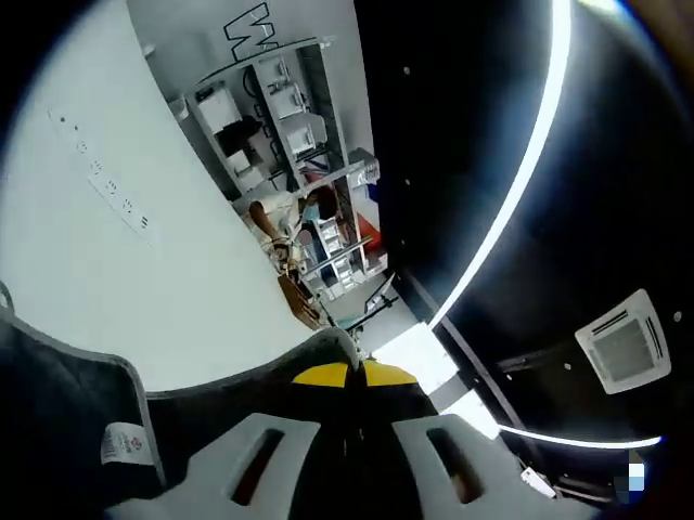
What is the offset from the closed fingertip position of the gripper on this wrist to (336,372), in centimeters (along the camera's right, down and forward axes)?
(-0.4, 0.0, -3.0)

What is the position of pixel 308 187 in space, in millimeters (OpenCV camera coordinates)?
(-438, -747, 2266)

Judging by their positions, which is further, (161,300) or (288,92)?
(288,92)

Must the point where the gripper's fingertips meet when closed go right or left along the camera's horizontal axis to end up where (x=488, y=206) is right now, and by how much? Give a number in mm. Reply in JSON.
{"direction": "right", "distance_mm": 1517}

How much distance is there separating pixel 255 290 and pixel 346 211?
110.05 inches

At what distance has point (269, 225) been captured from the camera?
1246 mm

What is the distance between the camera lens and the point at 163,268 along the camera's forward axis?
0.254 metres

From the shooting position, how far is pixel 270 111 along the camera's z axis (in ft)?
4.984

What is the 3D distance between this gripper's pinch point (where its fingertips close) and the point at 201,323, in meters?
0.288

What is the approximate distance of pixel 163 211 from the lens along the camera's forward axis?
0.310 meters

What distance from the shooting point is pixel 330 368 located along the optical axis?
0.097 meters

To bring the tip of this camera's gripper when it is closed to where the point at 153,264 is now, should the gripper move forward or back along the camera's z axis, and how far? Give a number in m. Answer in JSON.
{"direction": "forward", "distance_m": 0.107}

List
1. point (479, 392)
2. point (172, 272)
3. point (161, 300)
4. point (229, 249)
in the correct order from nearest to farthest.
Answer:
point (161, 300) < point (172, 272) < point (229, 249) < point (479, 392)

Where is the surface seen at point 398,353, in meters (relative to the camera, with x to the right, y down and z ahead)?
(1.085, 2.132, 4.837)

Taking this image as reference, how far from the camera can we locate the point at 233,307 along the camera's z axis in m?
0.449

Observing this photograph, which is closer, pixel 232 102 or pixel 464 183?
pixel 232 102

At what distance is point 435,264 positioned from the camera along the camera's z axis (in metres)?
3.831

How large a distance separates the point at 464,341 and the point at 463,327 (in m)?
0.387

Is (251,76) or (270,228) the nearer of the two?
(270,228)

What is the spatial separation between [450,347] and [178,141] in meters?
5.697

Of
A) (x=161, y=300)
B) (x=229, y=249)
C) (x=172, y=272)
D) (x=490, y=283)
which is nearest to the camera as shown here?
(x=161, y=300)

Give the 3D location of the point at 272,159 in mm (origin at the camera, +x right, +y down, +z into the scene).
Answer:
(-957, -1230, 2506)

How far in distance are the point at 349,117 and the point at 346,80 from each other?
0.525 meters

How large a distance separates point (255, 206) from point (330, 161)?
1.877 meters

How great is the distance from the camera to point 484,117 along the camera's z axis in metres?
1.501

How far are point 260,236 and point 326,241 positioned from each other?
2062 mm

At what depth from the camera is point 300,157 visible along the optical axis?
2643mm
